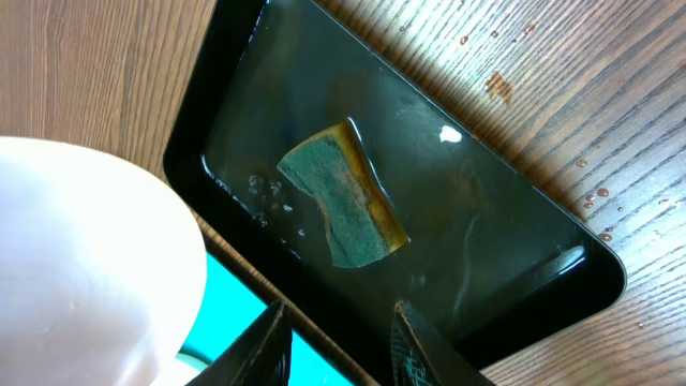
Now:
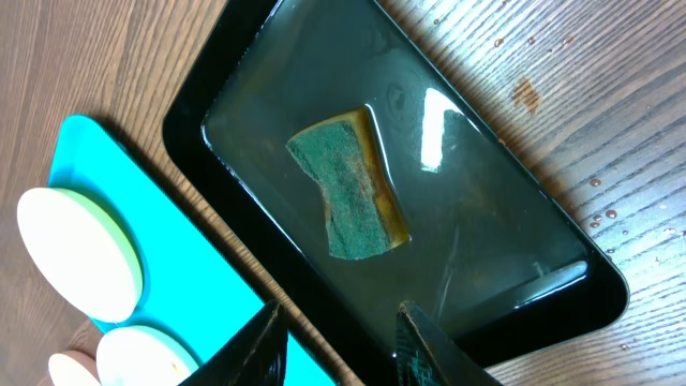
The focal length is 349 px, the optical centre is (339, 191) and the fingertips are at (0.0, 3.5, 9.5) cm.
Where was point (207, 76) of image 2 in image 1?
[197, 110]
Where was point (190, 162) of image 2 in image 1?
[193, 192]
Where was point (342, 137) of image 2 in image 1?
[327, 152]
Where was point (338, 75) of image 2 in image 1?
[317, 93]
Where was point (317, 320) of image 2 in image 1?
[332, 332]
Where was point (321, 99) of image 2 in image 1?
[305, 117]
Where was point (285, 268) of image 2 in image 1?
[295, 283]
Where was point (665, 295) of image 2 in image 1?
[672, 268]
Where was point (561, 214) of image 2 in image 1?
[548, 203]
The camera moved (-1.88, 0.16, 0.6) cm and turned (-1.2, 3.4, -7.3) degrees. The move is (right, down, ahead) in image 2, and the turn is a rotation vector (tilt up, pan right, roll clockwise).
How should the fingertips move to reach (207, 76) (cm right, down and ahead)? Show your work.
In image 1: (197, 110)
Lens distortion: small
Corrected for the turn = (197, 110) rotated by (1.2, -3.4, 7.3) degrees = (184, 81)
Shift in x = 184 - 207 = -23 px
Pixels from centre = 184 - 339 = -155 px
Depth = (focal length × move right - pixels from centre × move ahead) / shift = (349 × (-1.88) - (-155) × 0.6) / (-23) = (-656.12 - (-93)) / (-23) = -563.12 / (-23) = 24.5 cm
Right of the camera = (x - centre x) × depth / focal length = (207 - 339) × 24.5 / 349 = -9.3 cm
Down from the camera = (y - centre y) × depth / focal length = (76 - 191) × 24.5 / 349 = -8.1 cm
Offset = (right, down, depth) - fingertips = (-9.3, -8.1, 24.5) - (0.0, 3.5, 9.5) = (-9.3, -11.6, 15.0) cm
Is that point where the fingertips would close? no
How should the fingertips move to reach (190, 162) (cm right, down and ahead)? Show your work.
In image 1: (193, 192)
Lens distortion: small
Corrected for the turn = (193, 192) rotated by (1.2, -3.4, 7.3) degrees = (170, 164)
Shift in x = 170 - 190 = -20 px
Pixels from centre = 170 - 339 = -169 px
Depth = (focal length × move right - pixels from centre × move ahead) / shift = (349 × (-1.88) - (-169) × 0.6) / (-20) = (-656.12 - (-101.4)) / (-20) = -554.72 / (-20) = 27.7 cm
Right of the camera = (x - centre x) × depth / focal length = (190 - 339) × 27.7 / 349 = -11.8 cm
Down from the camera = (y - centre y) × depth / focal length = (162 - 191) × 27.7 / 349 = -2.3 cm
Offset = (right, down, depth) - fingertips = (-11.8, -2.3, 27.7) - (0.0, 3.5, 9.5) = (-11.8, -5.8, 18.2) cm
Is that point where the fingertips would close? no
